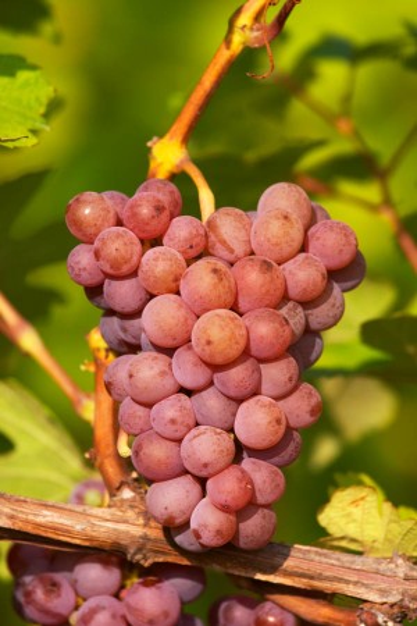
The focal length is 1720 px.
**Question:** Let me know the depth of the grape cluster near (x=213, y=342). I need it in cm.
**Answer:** 45 centimetres

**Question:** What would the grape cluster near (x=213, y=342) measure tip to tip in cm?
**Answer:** 10 centimetres

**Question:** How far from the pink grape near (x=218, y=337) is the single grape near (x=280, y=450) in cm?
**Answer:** 4 centimetres

